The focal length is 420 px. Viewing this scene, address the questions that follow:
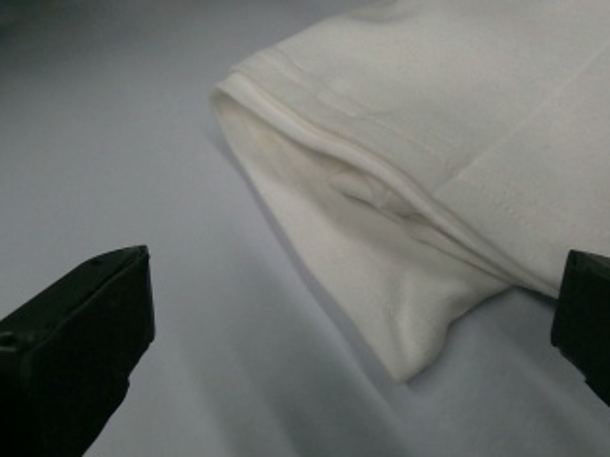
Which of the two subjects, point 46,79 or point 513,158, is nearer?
point 513,158

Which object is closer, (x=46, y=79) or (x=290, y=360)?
(x=290, y=360)

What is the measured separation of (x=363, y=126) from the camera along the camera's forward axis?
12.3 cm

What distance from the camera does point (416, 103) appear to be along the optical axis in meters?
0.125

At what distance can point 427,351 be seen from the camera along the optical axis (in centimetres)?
10.8

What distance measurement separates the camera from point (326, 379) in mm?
118

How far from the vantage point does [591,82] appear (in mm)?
116

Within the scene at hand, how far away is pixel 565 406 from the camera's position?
0.339 ft

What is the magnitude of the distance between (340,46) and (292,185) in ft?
0.168

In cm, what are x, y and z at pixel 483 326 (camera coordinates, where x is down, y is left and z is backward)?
(2.8, -5.1, -11.6)

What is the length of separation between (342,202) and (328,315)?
3.7 centimetres

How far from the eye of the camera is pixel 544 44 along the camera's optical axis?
0.418 ft

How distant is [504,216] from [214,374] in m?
0.094

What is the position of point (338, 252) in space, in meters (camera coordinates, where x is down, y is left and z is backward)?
(0.007, -0.010, -0.129)

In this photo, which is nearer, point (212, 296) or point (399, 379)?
point (399, 379)

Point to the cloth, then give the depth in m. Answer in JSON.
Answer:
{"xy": [441, 179], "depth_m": 0.110}

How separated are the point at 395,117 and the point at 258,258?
64 mm

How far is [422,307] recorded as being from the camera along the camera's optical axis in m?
0.113
